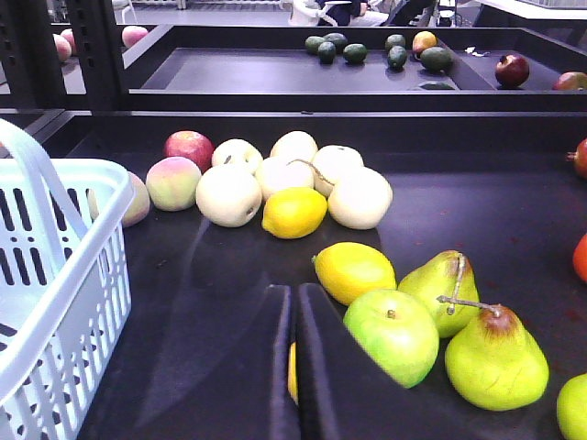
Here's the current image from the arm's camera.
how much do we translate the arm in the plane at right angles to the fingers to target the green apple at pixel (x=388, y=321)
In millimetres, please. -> right 81 mm; down 150 mm
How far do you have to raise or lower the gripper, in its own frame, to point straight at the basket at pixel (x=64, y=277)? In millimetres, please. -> down 70 mm
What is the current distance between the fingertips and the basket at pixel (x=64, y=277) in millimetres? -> 213 mm
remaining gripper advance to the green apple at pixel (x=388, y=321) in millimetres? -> 211 mm
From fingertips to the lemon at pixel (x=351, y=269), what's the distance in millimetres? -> 339 mm
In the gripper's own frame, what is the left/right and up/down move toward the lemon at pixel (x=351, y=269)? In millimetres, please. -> right 63 mm; down 150 mm
